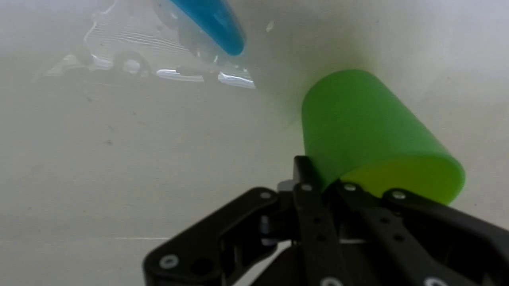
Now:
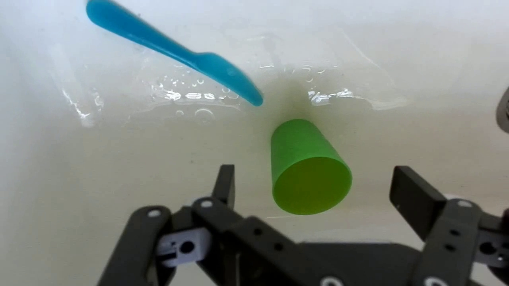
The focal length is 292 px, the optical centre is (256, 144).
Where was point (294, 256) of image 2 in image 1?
on the gripper
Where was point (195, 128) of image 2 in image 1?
[116, 84]
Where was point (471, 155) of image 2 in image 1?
[498, 166]
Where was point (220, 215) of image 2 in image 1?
on the gripper
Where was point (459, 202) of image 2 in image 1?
on the gripper
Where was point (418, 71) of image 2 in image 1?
[484, 34]
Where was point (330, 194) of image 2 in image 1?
hidden
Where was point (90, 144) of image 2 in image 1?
out of view
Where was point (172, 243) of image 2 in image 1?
on the gripper
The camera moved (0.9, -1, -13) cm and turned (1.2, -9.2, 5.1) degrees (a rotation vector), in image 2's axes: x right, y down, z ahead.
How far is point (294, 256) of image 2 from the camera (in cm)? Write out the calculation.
Same point in image 1: it moves with the camera, so can't triangulate
Depth by eye ~ 7.9 cm
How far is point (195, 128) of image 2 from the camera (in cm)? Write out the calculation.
Same point in image 1: (116, 84)
Lens distortion: small
Without the rotation = (116, 84) rotated by (-1.2, 9.2, -5.1) degrees = (166, 104)
Disparity in x = 166 - 195 = -29 px
Pixels from centre = 166 - 256 = -90 px
Depth = (focal length * move right - pixels from centre * move ahead) / disparity = (292 * 0.9 - (-90) * (-13)) / (-29) = (262.8 - 1170) / (-29) = -907.2 / (-29) = 31.3 cm
